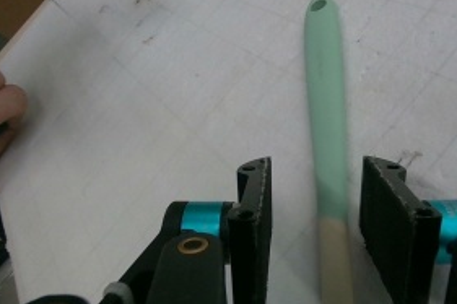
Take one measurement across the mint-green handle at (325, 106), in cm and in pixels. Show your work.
Physical size ≈ 1.3 cm
Edges: (309, 107), (343, 105)
Apparent size = √((343 − 309)² + (107 − 105)²) = 34 px
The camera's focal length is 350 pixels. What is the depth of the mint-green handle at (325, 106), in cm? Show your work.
Distance from the camera = focal length × physical size / apparent size = 350 × 1.3 / 34 = 13.4 cm
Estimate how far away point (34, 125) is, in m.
0.26
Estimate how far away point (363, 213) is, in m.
0.10
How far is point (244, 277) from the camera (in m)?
0.07
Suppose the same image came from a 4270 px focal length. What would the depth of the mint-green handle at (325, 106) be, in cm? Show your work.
Distance from the camera = focal length × physical size / apparent size = 4270 × 1.3 / 34 = 163.3 cm
